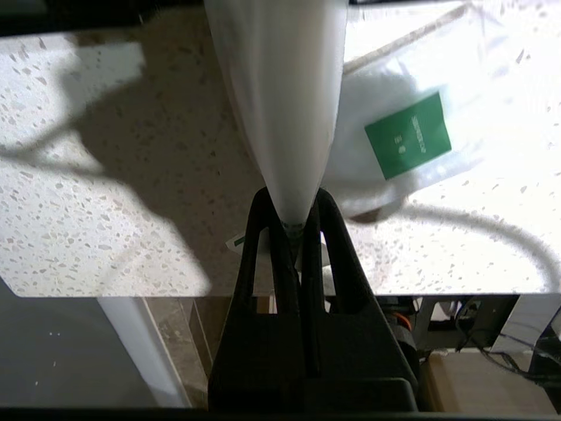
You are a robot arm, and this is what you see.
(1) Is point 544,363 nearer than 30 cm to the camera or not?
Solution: No
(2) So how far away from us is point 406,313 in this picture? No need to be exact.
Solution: 44 cm
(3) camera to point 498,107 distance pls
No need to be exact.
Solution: 15 cm
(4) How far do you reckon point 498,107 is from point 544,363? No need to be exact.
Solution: 51 cm
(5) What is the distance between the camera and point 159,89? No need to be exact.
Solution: 15 cm
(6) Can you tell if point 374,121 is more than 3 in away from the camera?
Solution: Yes
